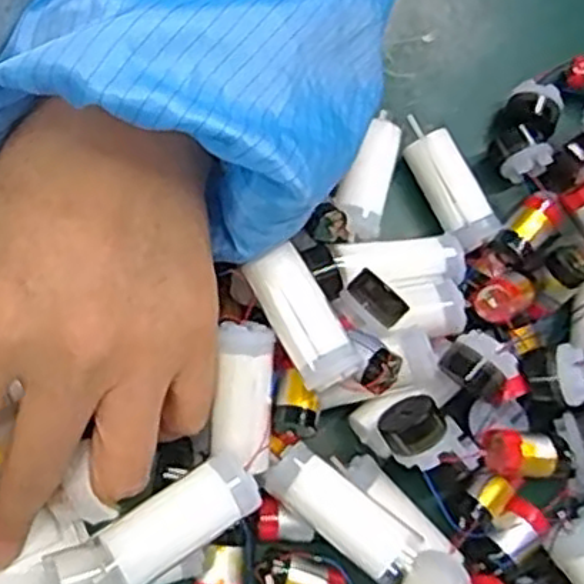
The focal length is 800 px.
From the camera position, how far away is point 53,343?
8.99 inches

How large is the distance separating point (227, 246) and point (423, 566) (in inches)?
4.84

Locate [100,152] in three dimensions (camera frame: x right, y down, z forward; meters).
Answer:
(-0.058, -0.043, 0.236)

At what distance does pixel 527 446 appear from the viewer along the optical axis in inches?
11.94

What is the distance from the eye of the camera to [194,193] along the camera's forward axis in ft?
0.835

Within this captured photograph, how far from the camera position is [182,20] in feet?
0.730

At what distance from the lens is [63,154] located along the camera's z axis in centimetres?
23.4

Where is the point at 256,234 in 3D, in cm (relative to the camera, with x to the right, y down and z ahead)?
(-1.2, -1.9, 25.8)

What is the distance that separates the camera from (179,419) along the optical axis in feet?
0.884

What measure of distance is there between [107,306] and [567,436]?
0.178 m

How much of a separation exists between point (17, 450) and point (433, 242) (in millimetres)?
176

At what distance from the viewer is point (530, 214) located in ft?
1.071

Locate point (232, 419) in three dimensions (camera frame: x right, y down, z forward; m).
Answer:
(-0.021, 0.041, 0.273)

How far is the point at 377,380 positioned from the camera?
0.918ft

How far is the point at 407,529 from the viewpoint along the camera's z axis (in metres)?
0.288

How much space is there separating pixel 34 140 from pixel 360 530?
6.60 inches
